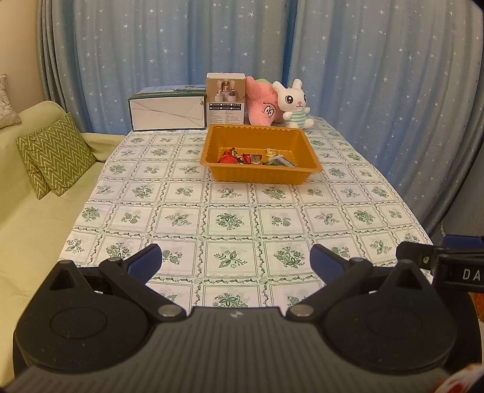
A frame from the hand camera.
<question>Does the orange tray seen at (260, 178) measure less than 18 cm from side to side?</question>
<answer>no</answer>
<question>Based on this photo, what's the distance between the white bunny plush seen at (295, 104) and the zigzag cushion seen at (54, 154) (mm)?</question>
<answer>1219</answer>
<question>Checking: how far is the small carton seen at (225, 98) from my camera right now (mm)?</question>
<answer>731</answer>
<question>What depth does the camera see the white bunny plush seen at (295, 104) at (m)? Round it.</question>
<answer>0.73</answer>
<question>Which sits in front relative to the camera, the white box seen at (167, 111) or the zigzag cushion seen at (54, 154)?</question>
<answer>white box</answer>
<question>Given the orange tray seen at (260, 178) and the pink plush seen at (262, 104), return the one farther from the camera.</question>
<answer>pink plush</answer>
